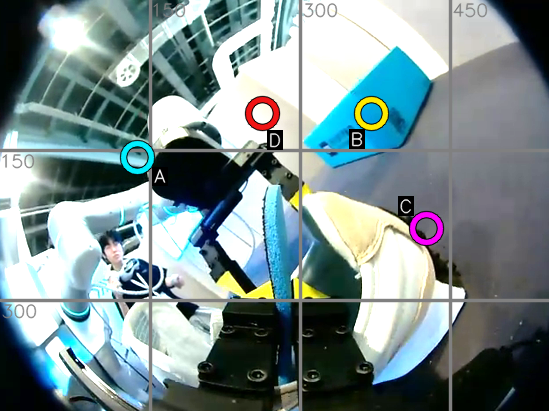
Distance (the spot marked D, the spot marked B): 154.1 centimetres
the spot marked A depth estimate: 445.4 centimetres
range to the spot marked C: 13.6 centimetres
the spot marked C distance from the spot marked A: 636.6 centimetres
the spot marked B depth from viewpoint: 27.2 centimetres
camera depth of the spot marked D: 161.1 centimetres
